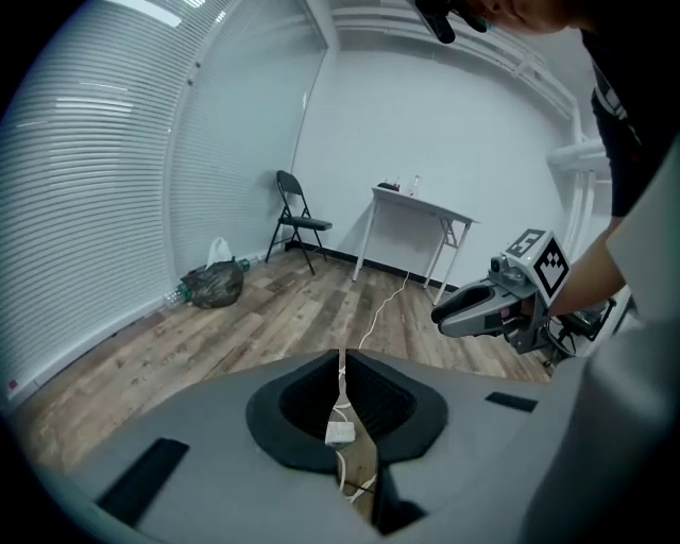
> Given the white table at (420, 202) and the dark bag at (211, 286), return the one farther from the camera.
The white table.
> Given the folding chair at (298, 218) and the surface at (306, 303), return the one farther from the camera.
The folding chair at (298, 218).
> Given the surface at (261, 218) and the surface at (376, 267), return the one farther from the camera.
The surface at (376, 267).
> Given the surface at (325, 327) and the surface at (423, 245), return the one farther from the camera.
The surface at (423, 245).
